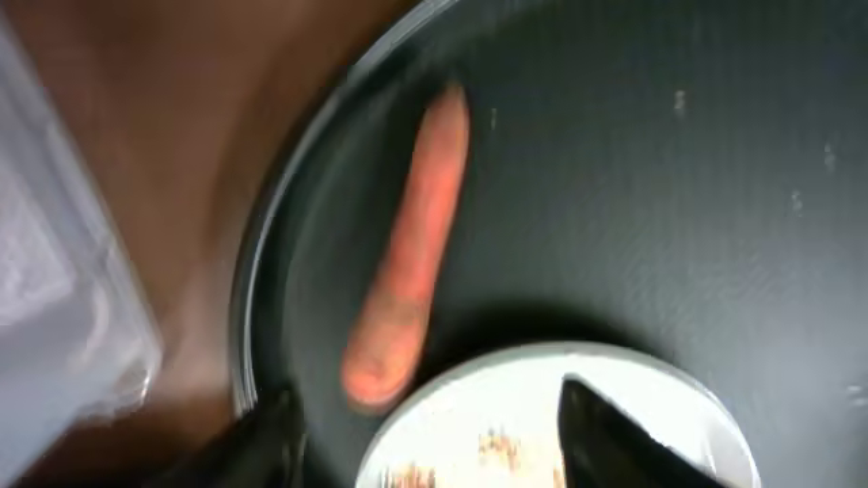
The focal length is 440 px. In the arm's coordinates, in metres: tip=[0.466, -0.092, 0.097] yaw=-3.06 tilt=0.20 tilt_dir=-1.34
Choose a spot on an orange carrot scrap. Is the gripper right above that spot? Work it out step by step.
Orange carrot scrap: at (412, 244)
Where the gripper would land: (439, 275)
Error right in the image ≈ -0.010 m
Error up in the image ≈ 0.014 m
Image right, in the arm's axes = (cos(yaw), sin(yaw)) = (cos(-3.06), sin(-3.06)) = (-0.997, -0.082)
Image up, in the arm's axes = (-sin(yaw), cos(yaw)) = (0.082, -0.997)
Move = error right · image right + error up · image up = -0.010 · (-0.997, -0.082) + 0.014 · (0.082, -0.997) = (0.011, -0.013) m
New position = tip + move = (0.466, -0.092) + (0.011, -0.013) = (0.477, -0.105) m
Length of the move = √(0.011² + (-0.013)²) = 0.017 m
Lined up (within 0.02 m)? 0.017 < 0.02, so yes
